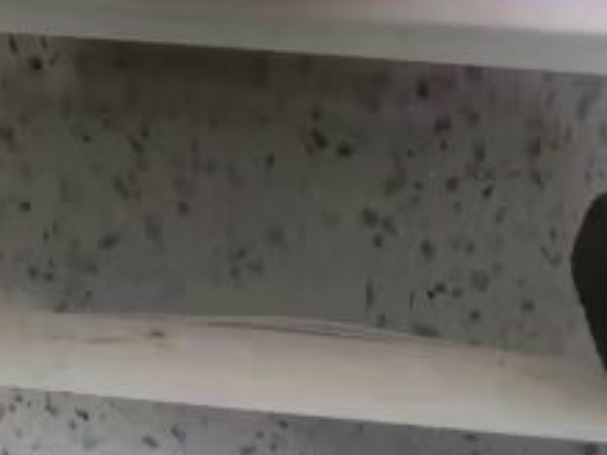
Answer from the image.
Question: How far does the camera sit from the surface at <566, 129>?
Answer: 6.4 in

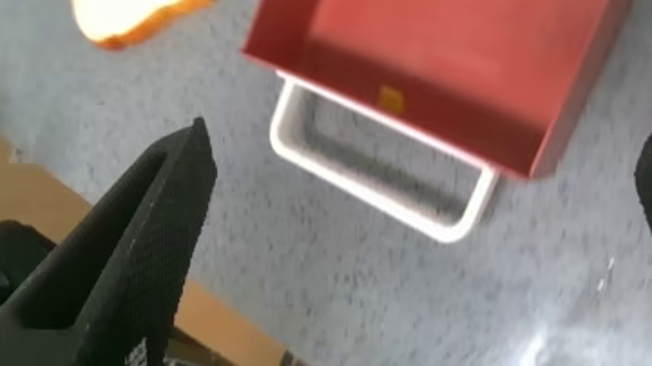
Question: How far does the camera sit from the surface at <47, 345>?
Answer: 3.1 in

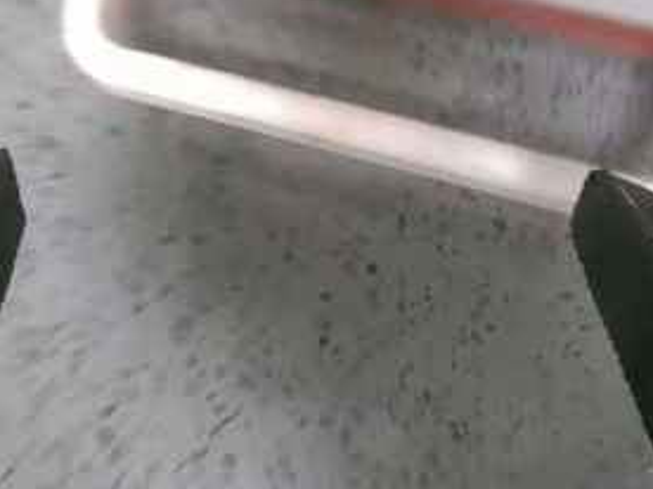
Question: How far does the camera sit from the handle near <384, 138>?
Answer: 6.5 in

